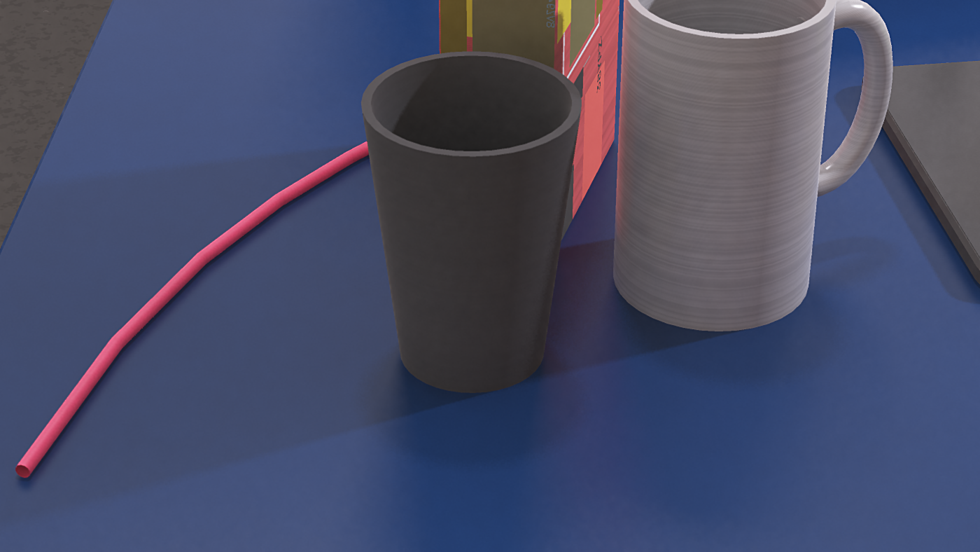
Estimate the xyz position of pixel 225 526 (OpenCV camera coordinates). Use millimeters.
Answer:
(-78, 74, 645)

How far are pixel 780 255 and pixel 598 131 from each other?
113 millimetres

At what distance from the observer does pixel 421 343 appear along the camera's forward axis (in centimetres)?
69.6

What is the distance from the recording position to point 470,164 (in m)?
0.65

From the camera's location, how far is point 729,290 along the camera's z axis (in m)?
0.72

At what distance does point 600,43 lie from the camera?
0.79 meters

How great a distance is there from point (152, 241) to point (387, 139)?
15.7 centimetres

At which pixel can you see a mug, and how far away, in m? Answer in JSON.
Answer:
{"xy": [732, 151], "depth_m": 0.694}

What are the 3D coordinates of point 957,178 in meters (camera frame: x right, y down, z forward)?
(0.171, -0.035, 0.800)

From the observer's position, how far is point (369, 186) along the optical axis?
31.91 inches

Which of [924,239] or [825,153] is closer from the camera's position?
[924,239]

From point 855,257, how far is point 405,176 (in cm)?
19.4

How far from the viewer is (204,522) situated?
25.46 inches

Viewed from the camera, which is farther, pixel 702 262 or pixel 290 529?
pixel 702 262

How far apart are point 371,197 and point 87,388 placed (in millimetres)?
151

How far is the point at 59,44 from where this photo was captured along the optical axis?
2249 mm

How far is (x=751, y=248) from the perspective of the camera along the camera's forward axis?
715mm
